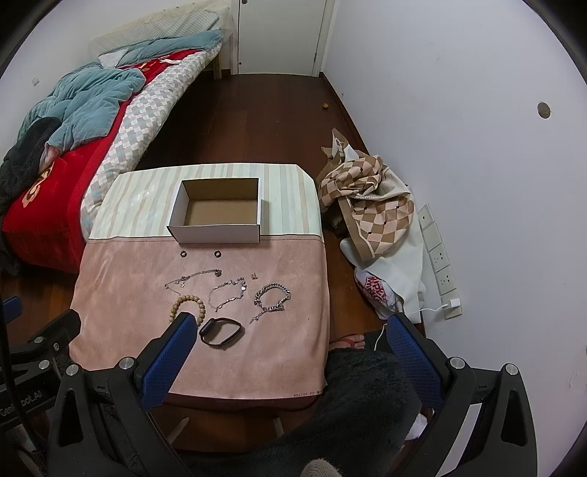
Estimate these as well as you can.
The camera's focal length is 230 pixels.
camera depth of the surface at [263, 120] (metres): 1.388
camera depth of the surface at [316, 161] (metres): 1.246
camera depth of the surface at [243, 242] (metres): 0.458
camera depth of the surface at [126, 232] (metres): 0.432
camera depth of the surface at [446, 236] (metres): 0.670
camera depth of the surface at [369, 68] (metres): 0.984
